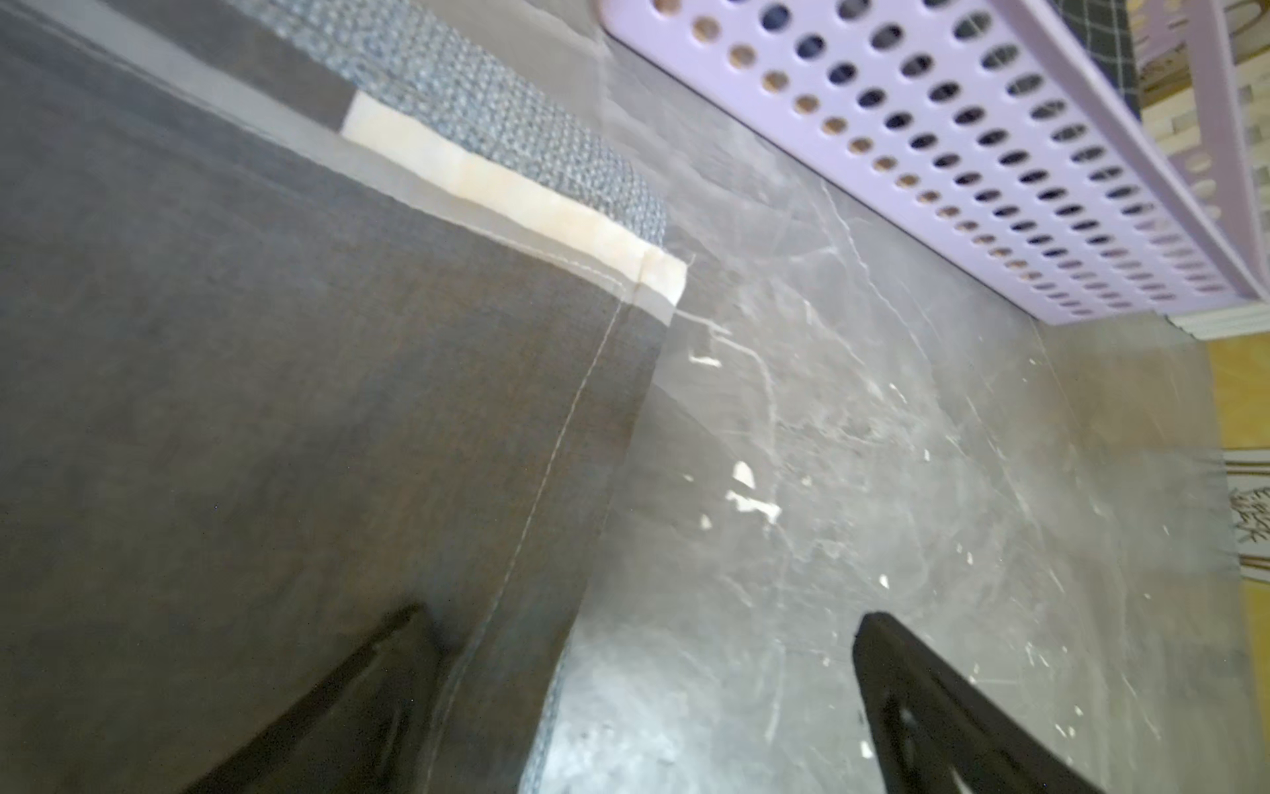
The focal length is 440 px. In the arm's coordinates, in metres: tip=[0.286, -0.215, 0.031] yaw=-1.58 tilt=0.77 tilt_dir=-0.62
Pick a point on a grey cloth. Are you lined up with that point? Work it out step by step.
Grey cloth: pixel (319, 401)
Spot straight below the gripper: (588, 598)
Offset right in the picture ~ -0.062 m
Offset up in the picture ~ 0.047 m
Picture right, in the arm's axes = (cos(yaw), sin(yaw)) = (cos(-1.58), sin(-1.58)) = (-0.009, -1.000)
Picture up, in the arm's axes = (-sin(yaw), cos(yaw)) = (1.000, -0.009)
Move = offset right * picture right + offset up * picture up = -0.062 * (-0.009, -1.000) + 0.047 * (1.000, -0.009) = (0.048, 0.062) m
Goal = tip + move = (0.286, -0.215) + (0.048, 0.062) = (0.334, -0.153) m
Length of the move = sqrt(0.048**2 + 0.062**2) = 0.078 m
Lined up (within 0.02 m)? 0.078 >= 0.02, so no
